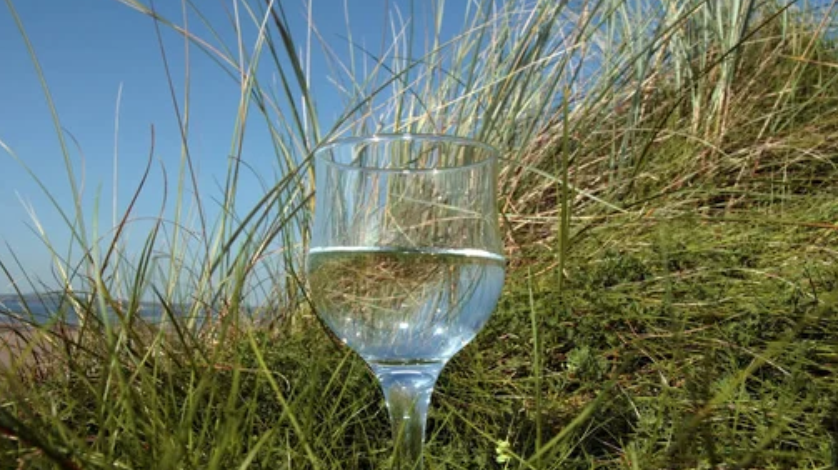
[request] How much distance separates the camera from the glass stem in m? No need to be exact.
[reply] 0.40 meters
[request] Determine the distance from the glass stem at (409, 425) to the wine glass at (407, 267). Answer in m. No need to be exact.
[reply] 0.06 meters
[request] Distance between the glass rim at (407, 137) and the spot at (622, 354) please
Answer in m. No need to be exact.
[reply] 0.20 meters
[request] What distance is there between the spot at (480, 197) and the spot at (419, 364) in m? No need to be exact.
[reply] 0.07 meters
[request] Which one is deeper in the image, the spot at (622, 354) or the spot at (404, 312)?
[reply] the spot at (622, 354)
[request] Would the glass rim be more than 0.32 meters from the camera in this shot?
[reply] yes
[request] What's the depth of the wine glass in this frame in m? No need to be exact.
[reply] 0.41 meters
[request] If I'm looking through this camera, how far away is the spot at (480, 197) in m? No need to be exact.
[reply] 0.41 meters
